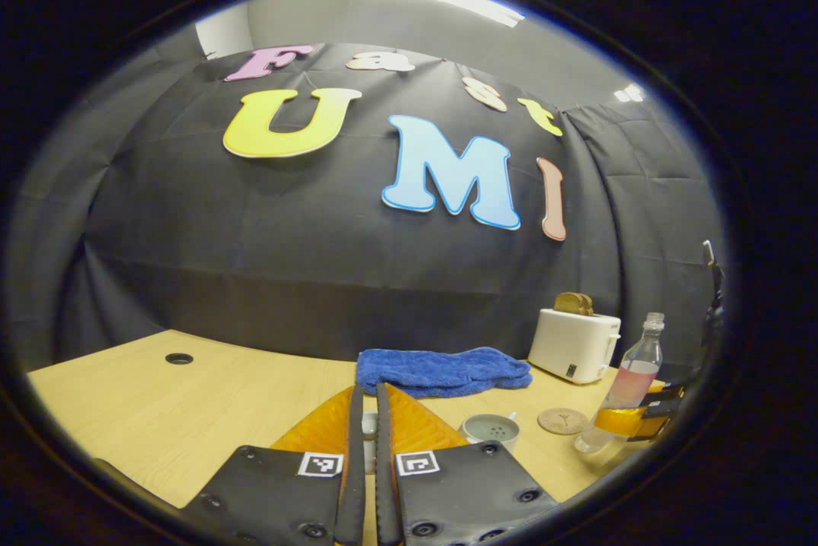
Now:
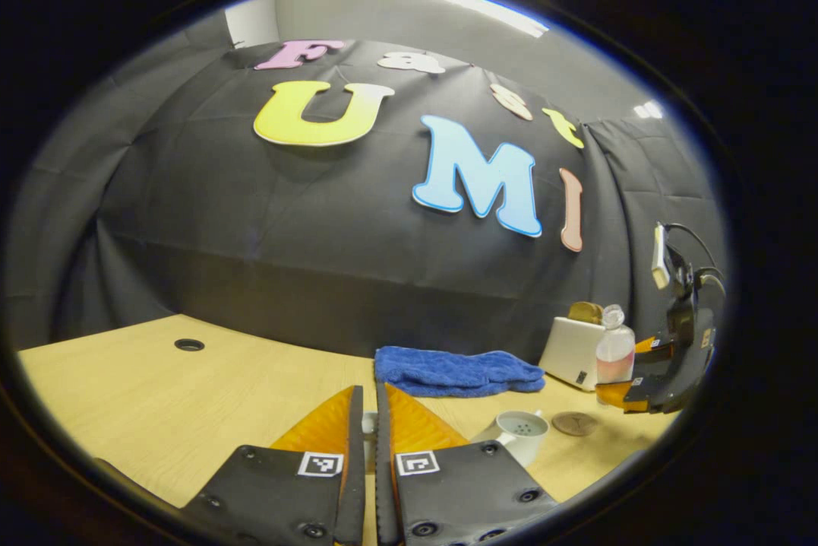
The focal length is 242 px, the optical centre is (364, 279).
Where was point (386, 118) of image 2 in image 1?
[354, 121]
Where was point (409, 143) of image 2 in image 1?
[378, 145]
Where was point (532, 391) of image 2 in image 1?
[518, 387]
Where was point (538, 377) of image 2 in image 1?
[524, 373]
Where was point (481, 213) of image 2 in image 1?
[454, 210]
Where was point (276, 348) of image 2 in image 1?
[262, 357]
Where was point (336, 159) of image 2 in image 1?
[305, 167]
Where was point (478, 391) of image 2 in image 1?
[460, 390]
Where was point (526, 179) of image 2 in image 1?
[501, 171]
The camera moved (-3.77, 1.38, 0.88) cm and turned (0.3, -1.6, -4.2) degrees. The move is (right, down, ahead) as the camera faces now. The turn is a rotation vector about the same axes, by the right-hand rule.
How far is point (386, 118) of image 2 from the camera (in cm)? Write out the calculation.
Match in image 1: (354, 121)
Lens distortion: too large to triangulate
Estimated depth: about 49.9 cm
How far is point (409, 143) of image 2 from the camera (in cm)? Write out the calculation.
Match in image 1: (378, 145)
Lens distortion: too large to triangulate
Estimated depth: about 50.2 cm
